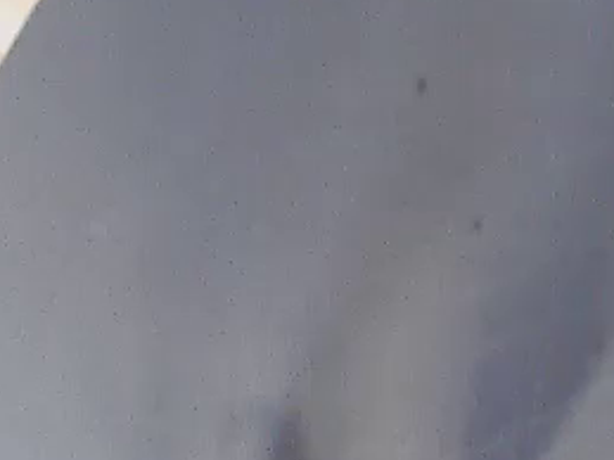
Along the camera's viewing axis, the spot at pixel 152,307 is 88 mm out.
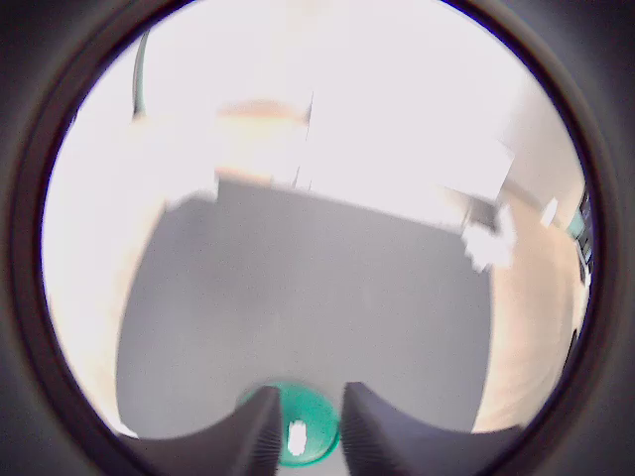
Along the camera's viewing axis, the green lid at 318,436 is 173 mm out.
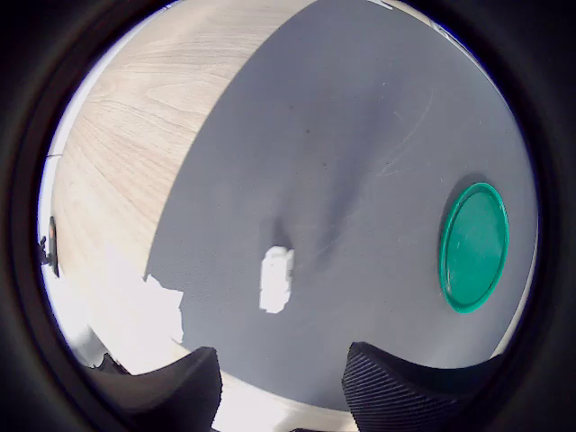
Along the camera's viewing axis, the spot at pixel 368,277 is 124 mm out.
